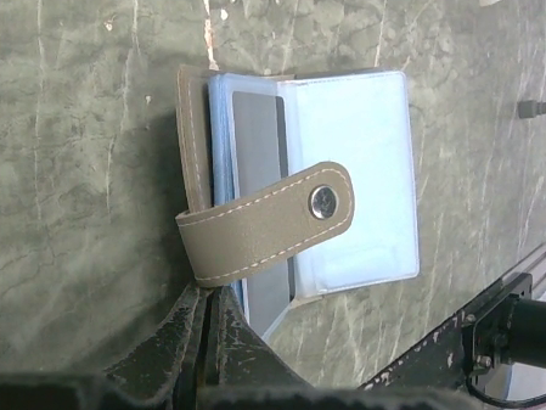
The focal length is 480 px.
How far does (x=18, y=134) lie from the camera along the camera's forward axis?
12.8 centimetres

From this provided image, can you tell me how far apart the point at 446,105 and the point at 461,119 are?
32 mm

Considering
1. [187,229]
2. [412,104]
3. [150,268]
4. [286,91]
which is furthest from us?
[412,104]

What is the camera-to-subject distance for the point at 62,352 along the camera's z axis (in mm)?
138

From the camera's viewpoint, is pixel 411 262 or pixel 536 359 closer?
pixel 411 262

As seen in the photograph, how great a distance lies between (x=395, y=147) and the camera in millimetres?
220

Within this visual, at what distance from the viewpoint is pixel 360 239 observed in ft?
0.70

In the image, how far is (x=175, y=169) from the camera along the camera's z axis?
6.76 inches

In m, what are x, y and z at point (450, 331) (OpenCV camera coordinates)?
(0.142, 0.102, 0.389)

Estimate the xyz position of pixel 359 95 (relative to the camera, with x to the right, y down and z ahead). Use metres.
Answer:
(0.037, -0.047, 0.212)

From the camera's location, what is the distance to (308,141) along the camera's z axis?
7.76 inches

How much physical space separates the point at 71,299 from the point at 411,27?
27.4 cm

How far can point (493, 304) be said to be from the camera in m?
0.45

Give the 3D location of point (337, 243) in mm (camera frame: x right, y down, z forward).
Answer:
(28, 17, 209)

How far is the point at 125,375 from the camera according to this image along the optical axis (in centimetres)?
8.0

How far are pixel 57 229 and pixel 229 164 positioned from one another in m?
0.06

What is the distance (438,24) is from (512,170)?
22.9cm

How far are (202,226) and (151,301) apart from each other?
52 millimetres

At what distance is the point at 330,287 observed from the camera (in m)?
0.21

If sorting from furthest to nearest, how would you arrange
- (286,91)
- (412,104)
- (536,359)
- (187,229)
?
1. (536,359)
2. (412,104)
3. (286,91)
4. (187,229)

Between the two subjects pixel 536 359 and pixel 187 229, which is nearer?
pixel 187 229

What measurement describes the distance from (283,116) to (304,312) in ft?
0.34
